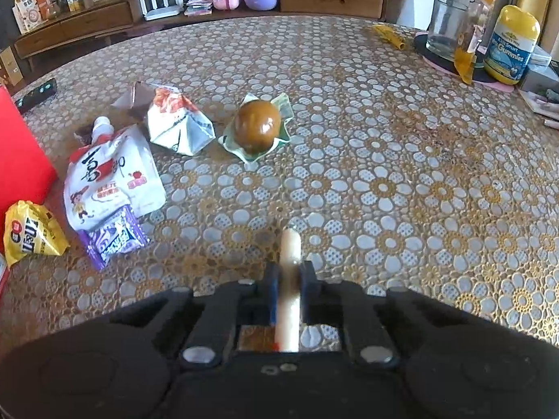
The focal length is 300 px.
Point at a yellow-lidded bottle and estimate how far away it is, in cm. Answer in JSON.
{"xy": [517, 30], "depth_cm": 25.4}
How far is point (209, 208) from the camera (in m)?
0.201
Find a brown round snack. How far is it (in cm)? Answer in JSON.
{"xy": [256, 125], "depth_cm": 21.4}
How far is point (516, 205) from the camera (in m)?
0.200
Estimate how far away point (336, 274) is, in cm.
17.2
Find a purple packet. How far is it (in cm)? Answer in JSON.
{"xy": [119, 235], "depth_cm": 17.2}
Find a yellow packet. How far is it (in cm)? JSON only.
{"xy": [31, 231], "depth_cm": 15.5}
